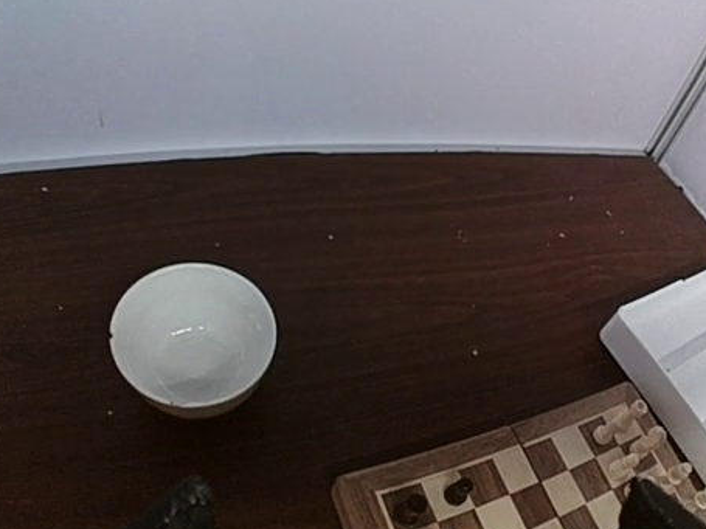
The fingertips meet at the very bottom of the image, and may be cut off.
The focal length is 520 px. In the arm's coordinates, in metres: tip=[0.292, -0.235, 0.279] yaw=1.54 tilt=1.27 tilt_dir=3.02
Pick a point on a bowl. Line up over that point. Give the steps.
Bowl: at (194, 337)
Where the gripper would land: below the picture
Gap right in the picture ≈ -0.111 m
Gap up in the picture ≈ 0.190 m
Picture right, in the arm's axes = (cos(yaw), sin(yaw)) = (cos(1.54), sin(1.54)) = (0.031, 1.000)
Picture up, in the arm's axes = (-sin(yaw), cos(yaw)) = (-1.000, 0.031)
Move = gap right × picture right + gap up × picture up = -0.111 × (0.031, 1.000) + 0.190 × (-1.000, 0.031) = (-0.193, -0.105) m
Target = tip + move = (0.292, -0.235) + (-0.193, -0.105) = (0.099, -0.340) m
Distance to move = √((-0.193)² + (-0.105)²) = 0.220 m
Lined up before the move (within 0.02 m)? 0.220 ≥ 0.02, so no
